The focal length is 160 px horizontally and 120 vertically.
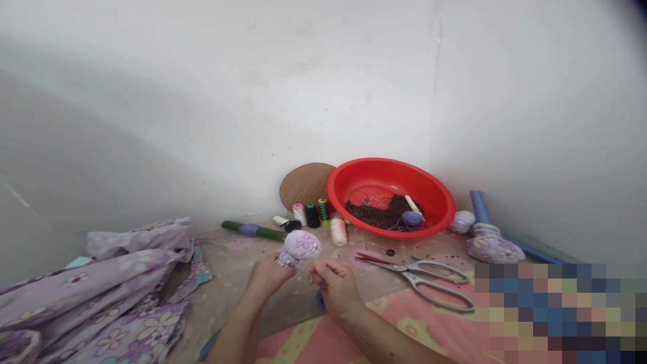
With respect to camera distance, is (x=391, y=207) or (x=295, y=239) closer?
(x=295, y=239)

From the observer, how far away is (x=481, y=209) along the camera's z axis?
47.1 centimetres

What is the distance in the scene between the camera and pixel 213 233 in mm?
575

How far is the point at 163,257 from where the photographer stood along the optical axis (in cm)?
34.3

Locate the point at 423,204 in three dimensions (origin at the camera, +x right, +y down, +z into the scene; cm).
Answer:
(37.4, 11.2, 61.2)

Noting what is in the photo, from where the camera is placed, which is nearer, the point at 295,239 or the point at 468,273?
the point at 295,239

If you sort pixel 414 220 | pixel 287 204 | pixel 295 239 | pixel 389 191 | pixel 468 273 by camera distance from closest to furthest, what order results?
pixel 295 239, pixel 468 273, pixel 414 220, pixel 287 204, pixel 389 191

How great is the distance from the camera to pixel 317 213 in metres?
0.586

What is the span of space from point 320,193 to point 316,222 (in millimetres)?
144

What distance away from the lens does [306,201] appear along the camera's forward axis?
613mm

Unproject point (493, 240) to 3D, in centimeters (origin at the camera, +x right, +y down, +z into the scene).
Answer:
(38.0, 17.4, 37.1)

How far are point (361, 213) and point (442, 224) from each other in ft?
0.744

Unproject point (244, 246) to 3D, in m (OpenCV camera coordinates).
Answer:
(-0.254, 0.277, 0.507)

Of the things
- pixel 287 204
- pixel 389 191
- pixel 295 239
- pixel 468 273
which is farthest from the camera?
pixel 389 191

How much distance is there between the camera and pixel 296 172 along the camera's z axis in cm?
56.3

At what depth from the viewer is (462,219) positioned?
1.539ft

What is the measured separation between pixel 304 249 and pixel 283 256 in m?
0.053

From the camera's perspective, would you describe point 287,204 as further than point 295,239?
Yes

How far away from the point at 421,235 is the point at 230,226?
0.623 meters

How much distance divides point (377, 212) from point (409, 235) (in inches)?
6.68

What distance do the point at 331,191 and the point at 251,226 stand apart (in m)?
0.325

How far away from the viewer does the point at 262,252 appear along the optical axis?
0.475 meters

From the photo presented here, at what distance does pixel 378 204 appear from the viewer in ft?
2.047
